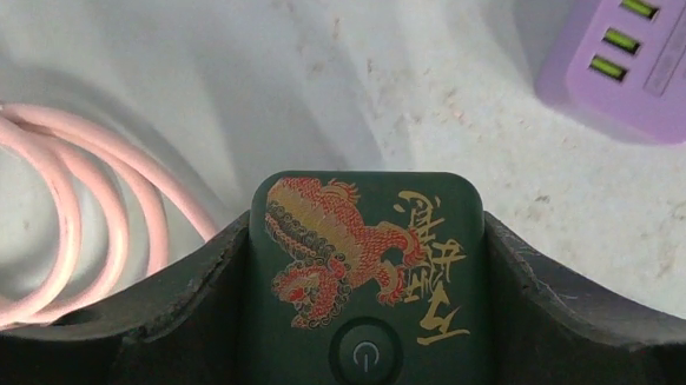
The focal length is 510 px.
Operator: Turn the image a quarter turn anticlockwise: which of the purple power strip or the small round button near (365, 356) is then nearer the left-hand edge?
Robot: the purple power strip
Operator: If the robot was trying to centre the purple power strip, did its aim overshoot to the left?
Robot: yes
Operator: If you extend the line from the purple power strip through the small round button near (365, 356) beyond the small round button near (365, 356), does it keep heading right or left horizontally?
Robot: left
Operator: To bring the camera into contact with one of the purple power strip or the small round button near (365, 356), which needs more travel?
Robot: the purple power strip
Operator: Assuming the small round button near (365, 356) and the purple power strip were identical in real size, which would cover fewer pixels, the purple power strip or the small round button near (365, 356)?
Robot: the purple power strip
